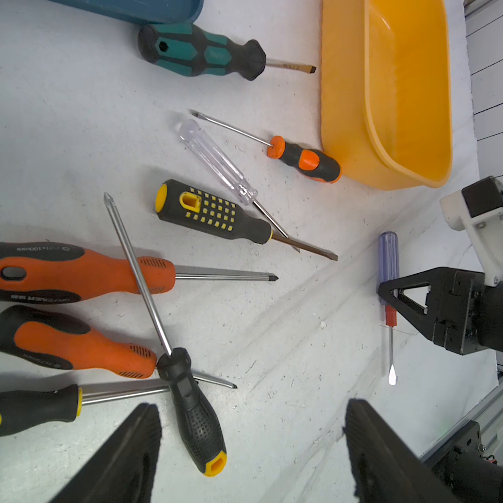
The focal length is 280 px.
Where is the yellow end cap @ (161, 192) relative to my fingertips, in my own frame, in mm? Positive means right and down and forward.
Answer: (-54, -36, 118)
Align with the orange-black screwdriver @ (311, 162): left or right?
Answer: right
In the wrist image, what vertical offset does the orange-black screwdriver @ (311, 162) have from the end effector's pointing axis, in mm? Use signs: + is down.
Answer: -38
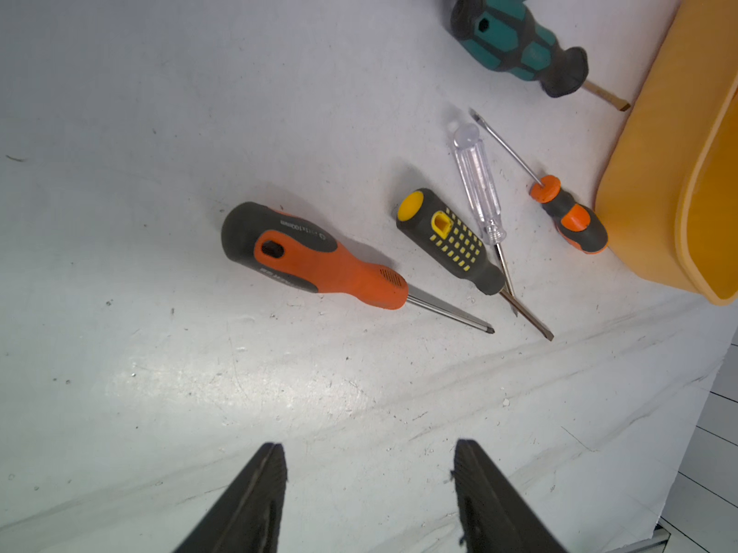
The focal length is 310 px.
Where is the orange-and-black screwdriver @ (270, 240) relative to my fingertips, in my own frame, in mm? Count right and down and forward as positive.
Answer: (-38, -42, 61)
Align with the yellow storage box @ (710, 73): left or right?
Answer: right
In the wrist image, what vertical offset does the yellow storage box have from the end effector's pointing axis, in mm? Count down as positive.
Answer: -109
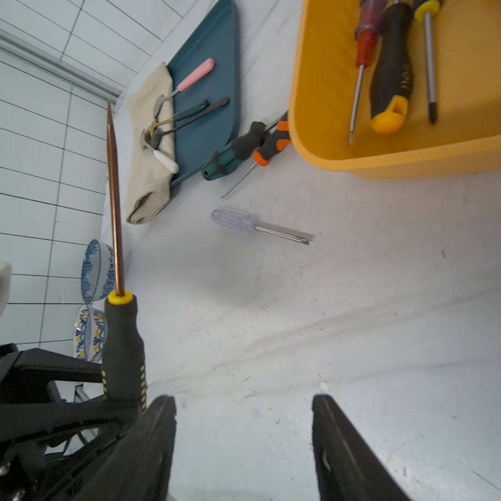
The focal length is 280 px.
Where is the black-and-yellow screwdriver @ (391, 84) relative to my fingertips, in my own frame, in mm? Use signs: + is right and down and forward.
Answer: (100, -97, 155)
